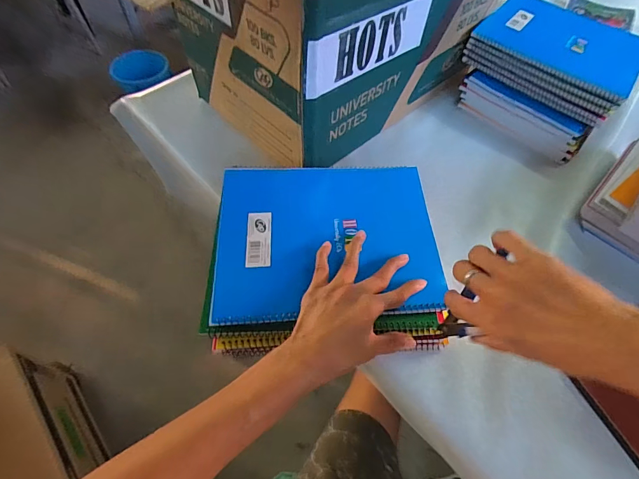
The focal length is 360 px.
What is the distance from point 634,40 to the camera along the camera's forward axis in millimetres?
571

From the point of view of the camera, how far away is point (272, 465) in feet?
3.832

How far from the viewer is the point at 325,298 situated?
1.118 feet

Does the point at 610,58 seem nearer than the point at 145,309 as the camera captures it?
Yes

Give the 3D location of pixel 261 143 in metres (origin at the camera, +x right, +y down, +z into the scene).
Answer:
(-0.090, -0.149, 0.568)

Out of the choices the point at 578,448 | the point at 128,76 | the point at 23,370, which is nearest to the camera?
the point at 578,448

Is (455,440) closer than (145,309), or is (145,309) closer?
(455,440)

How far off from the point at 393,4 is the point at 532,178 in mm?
351

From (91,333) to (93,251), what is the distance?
42.8 centimetres

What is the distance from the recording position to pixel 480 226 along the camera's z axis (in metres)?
0.516

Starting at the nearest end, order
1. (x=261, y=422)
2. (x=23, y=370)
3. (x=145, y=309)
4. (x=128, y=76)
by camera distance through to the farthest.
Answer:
1. (x=261, y=422)
2. (x=23, y=370)
3. (x=145, y=309)
4. (x=128, y=76)

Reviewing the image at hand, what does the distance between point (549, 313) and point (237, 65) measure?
0.458 metres

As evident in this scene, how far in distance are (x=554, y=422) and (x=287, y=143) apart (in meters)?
0.465

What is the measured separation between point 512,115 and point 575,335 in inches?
19.42

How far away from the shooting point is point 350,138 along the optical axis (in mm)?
544

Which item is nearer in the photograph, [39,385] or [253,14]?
[253,14]

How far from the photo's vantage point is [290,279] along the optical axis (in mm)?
395

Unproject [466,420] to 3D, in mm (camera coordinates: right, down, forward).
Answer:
(156, 193, 369)

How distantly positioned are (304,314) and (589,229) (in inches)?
17.58

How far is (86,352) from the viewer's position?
1.298 m

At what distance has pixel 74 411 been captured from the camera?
0.984 metres

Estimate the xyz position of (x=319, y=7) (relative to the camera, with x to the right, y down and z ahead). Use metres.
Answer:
(0.001, -0.219, 0.340)

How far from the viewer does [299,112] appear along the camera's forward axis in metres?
0.438
